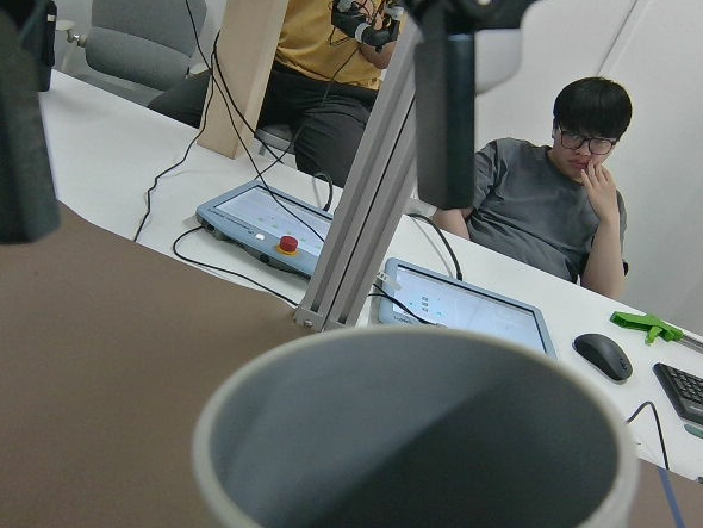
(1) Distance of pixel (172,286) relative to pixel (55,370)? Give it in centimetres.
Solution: 16.4 cm
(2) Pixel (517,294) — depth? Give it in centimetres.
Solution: 111.4 cm
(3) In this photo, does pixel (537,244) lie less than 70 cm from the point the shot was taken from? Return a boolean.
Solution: false
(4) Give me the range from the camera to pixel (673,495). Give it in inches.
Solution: 22.6 in
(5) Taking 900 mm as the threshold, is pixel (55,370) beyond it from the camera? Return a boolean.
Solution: false
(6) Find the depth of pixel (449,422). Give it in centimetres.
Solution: 14.5 cm
